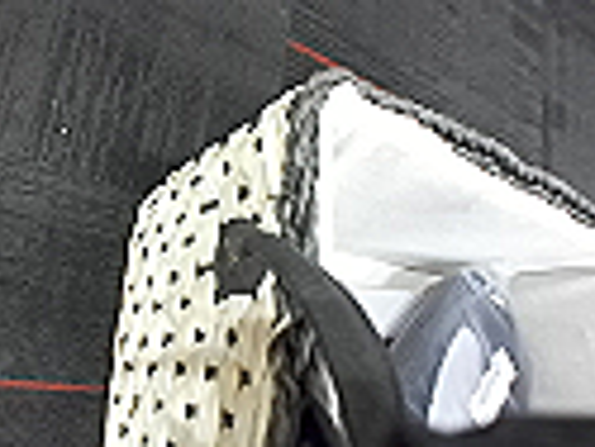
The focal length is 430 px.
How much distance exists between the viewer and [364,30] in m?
0.648

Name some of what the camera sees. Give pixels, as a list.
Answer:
- dark loop handle (297, 287)
- basket (192, 340)

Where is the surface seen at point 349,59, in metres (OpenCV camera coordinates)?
(0.073, -0.233, 0.624)

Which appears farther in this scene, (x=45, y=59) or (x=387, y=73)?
(x=387, y=73)

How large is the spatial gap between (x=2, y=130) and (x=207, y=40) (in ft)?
0.796

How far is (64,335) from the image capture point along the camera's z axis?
0.362 meters

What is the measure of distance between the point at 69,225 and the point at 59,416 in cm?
17.1

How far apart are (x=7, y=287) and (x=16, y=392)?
0.294 feet

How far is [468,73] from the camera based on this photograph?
0.799 meters

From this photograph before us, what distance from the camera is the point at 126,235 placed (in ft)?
1.330

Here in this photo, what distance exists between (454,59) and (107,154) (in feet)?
2.061

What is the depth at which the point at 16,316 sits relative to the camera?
1.119 feet

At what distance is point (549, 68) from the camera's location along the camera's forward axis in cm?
98.0

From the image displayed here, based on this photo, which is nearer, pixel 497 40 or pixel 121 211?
pixel 121 211

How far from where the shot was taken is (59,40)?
38.8 cm

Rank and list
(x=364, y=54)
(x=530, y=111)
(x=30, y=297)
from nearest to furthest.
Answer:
(x=30, y=297), (x=364, y=54), (x=530, y=111)

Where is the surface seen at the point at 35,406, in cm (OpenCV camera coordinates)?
(-22.6, 15.9, 34.2)

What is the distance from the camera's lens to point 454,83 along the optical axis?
0.771 m
